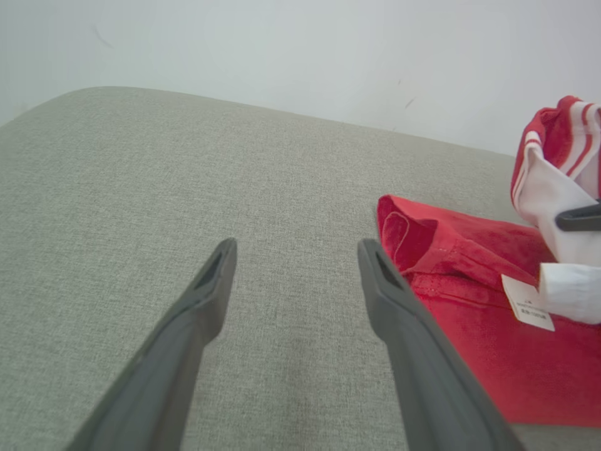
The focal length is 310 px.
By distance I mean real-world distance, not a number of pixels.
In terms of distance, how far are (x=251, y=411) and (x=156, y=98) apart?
1.243ft

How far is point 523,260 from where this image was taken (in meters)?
0.220

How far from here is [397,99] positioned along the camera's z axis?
0.567m

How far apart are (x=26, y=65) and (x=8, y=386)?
0.657m

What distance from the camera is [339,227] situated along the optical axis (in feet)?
0.771

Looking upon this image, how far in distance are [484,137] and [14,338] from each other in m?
0.732

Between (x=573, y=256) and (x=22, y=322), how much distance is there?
291 mm

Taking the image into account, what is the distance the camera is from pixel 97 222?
0.205m

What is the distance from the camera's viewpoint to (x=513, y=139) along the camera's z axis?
612 mm

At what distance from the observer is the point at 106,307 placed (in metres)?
0.167

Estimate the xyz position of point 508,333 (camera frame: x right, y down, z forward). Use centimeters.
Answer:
(12.5, 6.5, 18.6)

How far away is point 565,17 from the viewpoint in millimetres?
478

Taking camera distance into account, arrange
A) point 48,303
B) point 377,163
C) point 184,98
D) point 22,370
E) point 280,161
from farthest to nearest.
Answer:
point 184,98
point 377,163
point 280,161
point 48,303
point 22,370

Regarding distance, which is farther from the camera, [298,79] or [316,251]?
[298,79]

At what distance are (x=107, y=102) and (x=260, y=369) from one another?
0.361 m

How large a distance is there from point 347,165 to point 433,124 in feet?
1.260

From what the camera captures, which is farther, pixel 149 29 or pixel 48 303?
pixel 149 29

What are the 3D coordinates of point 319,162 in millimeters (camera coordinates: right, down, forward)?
(18, -62, 301)

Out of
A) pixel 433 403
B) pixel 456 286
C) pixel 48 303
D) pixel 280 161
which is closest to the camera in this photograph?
pixel 433 403

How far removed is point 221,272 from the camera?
0.091 metres

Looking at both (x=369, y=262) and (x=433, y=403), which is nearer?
(x=433, y=403)

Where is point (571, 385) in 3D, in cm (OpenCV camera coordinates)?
(15.4, 9.1, 17.2)

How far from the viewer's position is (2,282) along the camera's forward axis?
0.167 metres
